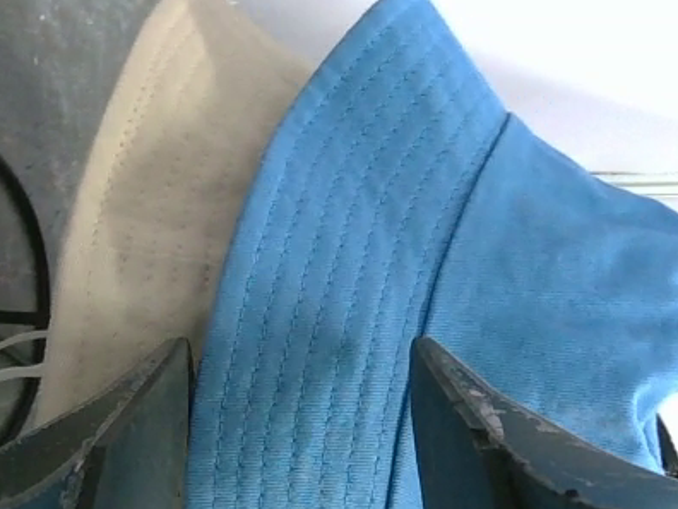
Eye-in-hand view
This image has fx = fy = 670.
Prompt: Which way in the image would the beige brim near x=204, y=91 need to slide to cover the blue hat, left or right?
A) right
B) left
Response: A)

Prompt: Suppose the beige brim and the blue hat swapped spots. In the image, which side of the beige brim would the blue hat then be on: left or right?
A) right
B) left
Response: B)

